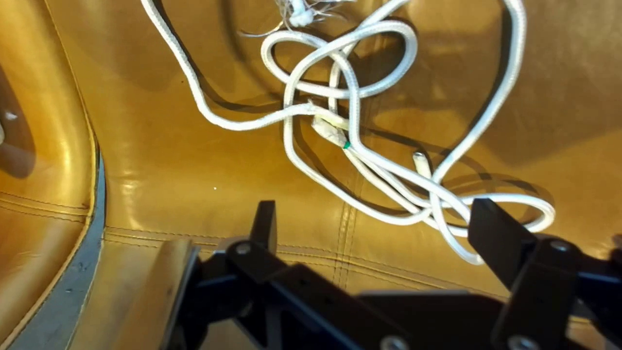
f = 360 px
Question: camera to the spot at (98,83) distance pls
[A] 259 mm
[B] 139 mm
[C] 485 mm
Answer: A

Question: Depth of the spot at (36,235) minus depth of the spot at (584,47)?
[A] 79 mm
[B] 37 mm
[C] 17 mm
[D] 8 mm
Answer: A

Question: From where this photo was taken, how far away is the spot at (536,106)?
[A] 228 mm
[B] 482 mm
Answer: A

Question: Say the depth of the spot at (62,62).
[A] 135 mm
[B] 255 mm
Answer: B

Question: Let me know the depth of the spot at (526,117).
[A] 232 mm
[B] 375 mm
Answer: A

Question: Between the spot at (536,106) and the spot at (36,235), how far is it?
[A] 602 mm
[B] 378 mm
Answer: B

